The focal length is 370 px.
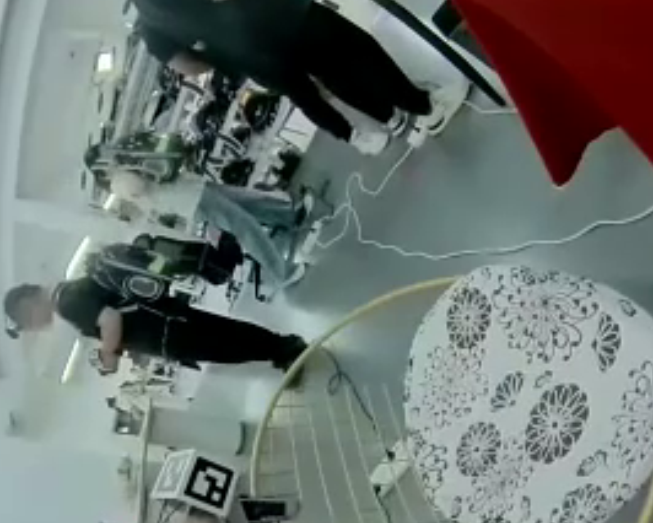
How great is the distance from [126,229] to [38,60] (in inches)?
64.31

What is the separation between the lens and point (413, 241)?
1603mm

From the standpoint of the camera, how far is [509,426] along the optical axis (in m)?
0.456

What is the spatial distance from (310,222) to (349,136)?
0.682 meters

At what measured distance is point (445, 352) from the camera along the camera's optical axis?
1.915 feet

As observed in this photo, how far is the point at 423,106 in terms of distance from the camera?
1.671m

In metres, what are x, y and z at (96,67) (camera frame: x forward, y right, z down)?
(3.370, -2.227, -2.108)

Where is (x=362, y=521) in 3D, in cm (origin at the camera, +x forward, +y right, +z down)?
(118.0, 16.0, 97.1)

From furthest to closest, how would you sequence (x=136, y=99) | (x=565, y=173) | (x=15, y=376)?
(x=15, y=376) → (x=136, y=99) → (x=565, y=173)

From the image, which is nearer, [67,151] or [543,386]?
[543,386]

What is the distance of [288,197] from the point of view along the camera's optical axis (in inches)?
125.95

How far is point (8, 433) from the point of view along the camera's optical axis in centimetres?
197.7

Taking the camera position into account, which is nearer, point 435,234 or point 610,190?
point 610,190

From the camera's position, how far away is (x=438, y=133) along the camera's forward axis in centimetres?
170.5

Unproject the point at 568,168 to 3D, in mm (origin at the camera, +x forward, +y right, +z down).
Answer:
(643, 435, -186)

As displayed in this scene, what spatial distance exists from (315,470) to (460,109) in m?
1.760

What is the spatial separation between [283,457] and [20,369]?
3773mm

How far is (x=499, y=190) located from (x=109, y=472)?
2.826m

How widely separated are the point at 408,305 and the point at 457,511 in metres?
1.064

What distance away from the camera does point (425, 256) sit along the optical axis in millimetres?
1500

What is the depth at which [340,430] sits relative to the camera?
153.1 centimetres

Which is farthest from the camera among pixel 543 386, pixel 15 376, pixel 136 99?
pixel 15 376

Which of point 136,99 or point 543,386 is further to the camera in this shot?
point 136,99
